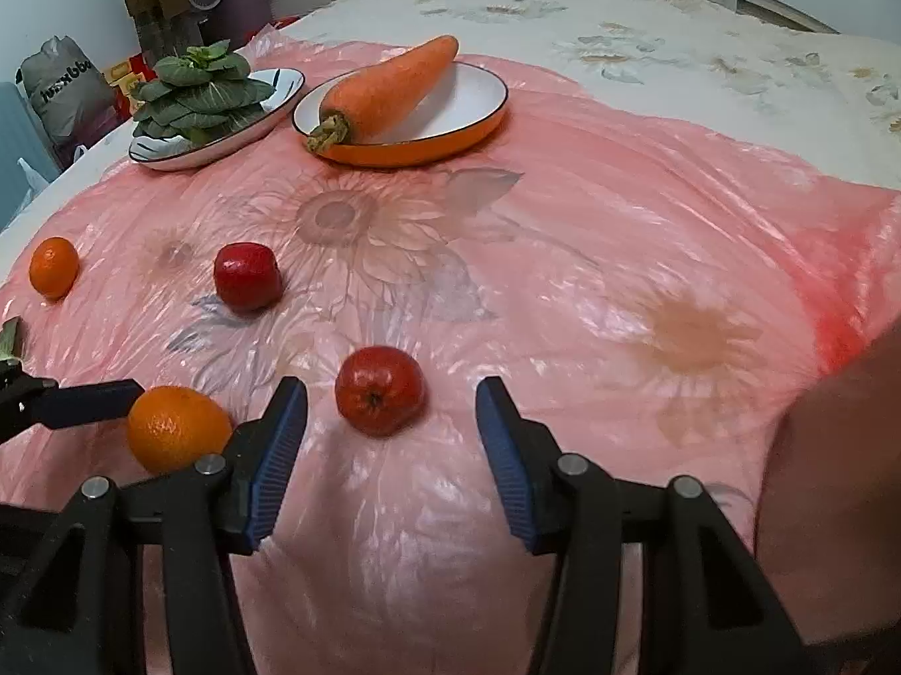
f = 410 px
will need to grip the red fruit, how wide is it
Report lengths in centimeters. Leave out the unit.
3.3
The red fruit or the flowered bedspread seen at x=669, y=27, farther from camera?
flowered bedspread
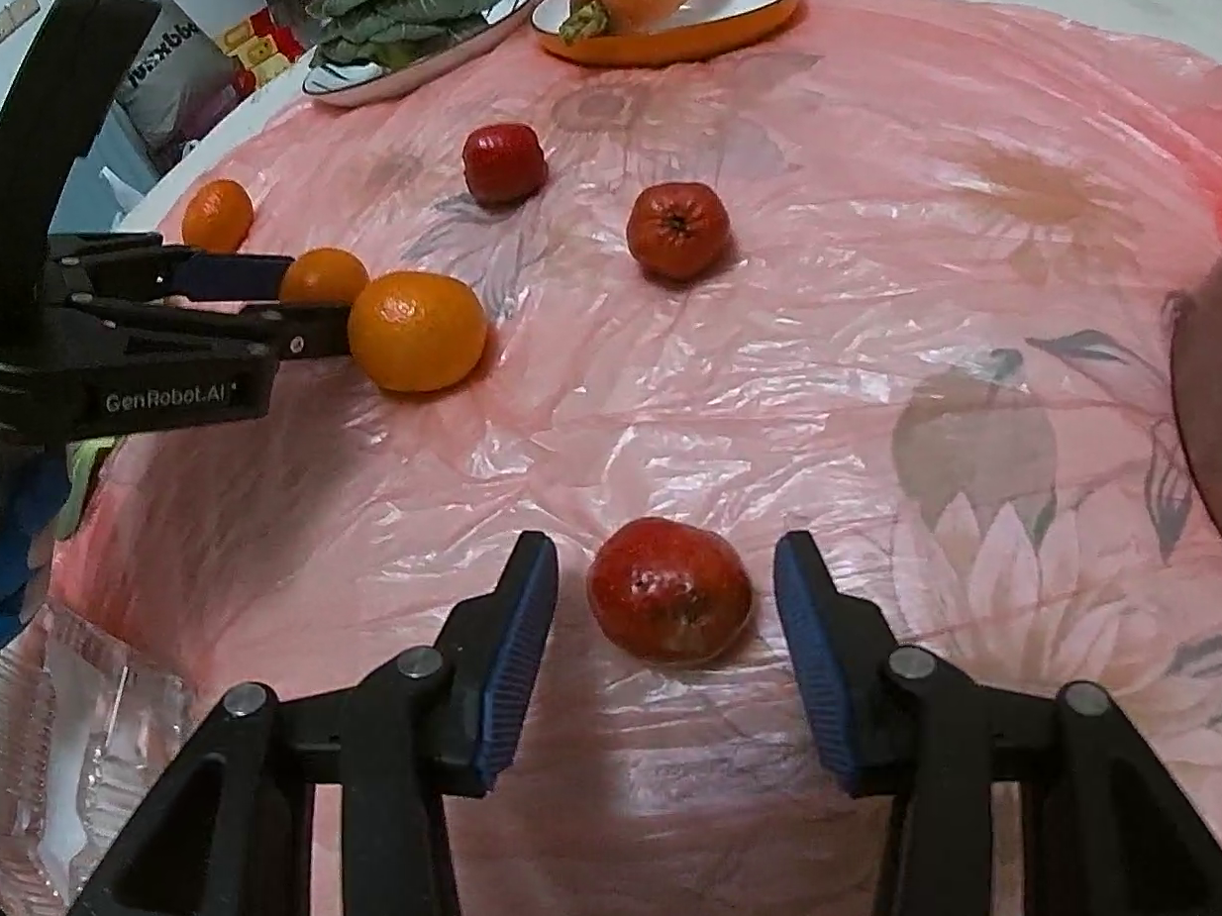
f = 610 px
The red fruit or the orange dish, farther from camera?
orange dish
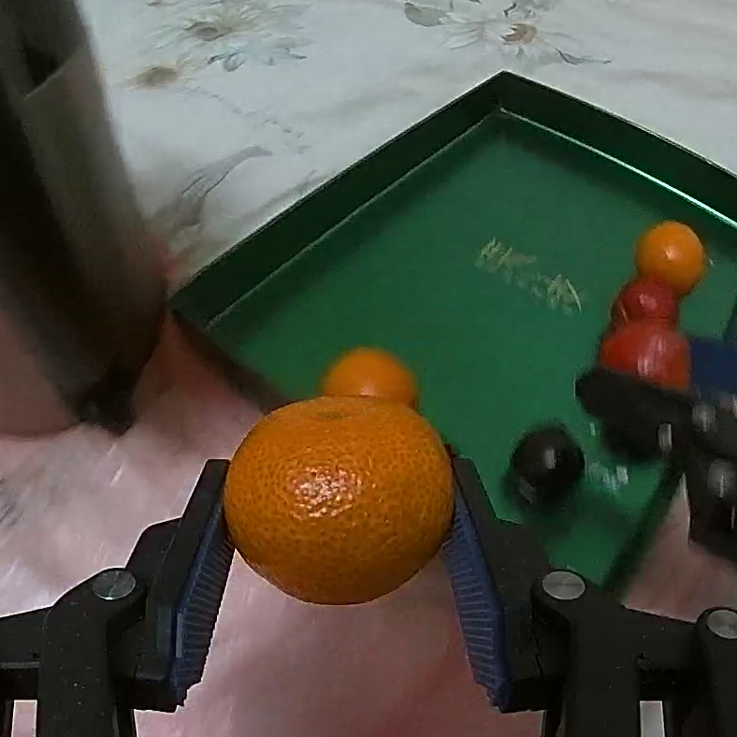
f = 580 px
The green tray or the large orange mandarin, farther from camera?
green tray
